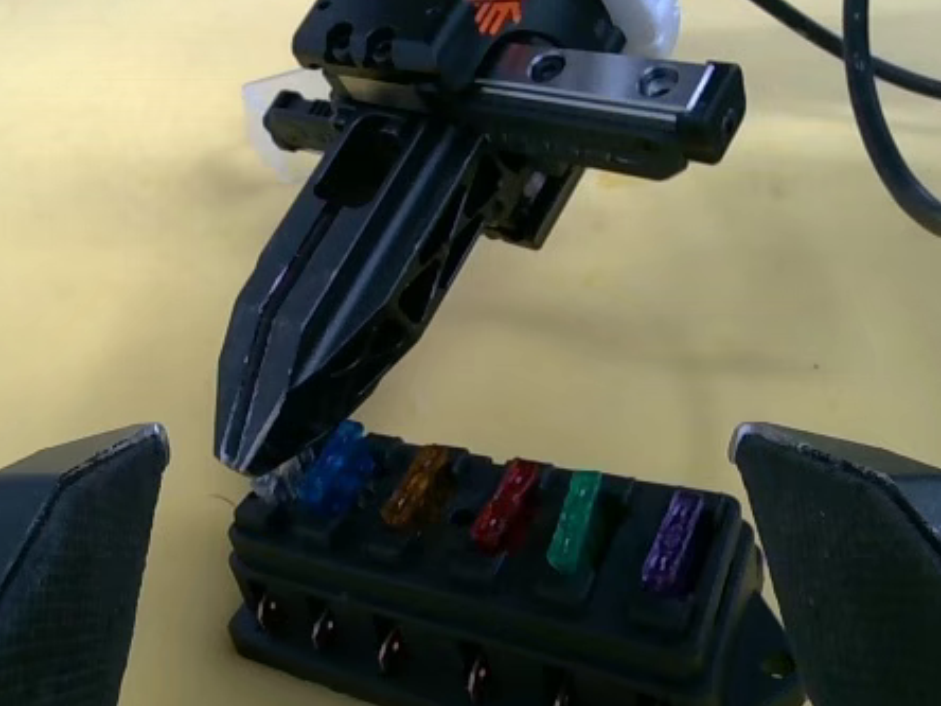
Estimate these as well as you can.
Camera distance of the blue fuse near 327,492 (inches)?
6.0 in.
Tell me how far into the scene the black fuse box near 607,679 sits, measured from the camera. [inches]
5.2 in.
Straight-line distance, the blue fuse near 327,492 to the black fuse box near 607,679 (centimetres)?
5.6 cm.
